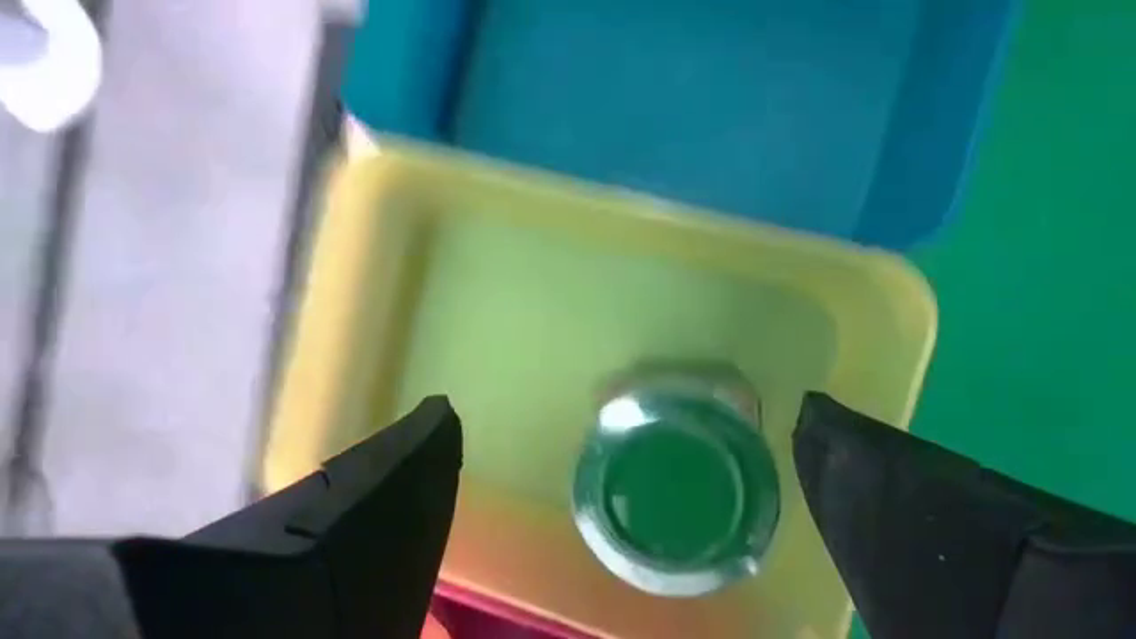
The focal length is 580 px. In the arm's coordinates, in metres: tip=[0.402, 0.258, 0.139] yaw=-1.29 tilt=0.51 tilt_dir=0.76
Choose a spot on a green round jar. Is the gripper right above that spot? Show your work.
Green round jar: at (675, 497)
Where the gripper would land: (634, 421)
Error right in the picture ≈ 0.008 m
Error up in the picture ≈ -0.016 m
Picture right, in the arm's axes = (cos(yaw), sin(yaw)) = (cos(-1.29), sin(-1.29)) = (0.277, -0.961)
Picture up, in the arm's axes = (-sin(yaw), cos(yaw)) = (0.961, 0.277)
Move = error right · picture right + error up · picture up = 0.008 · (0.277, -0.961) + (-0.016) · (0.961, 0.277) = (-0.013, -0.012) m
Goal = tip + move = (0.402, 0.258) + (-0.013, -0.012) = (0.389, 0.246) m
Distance to move = √((-0.013)² + (-0.012)²) = 0.018 m
Lined up (within 0.02 m)? 0.018 < 0.02, so yes
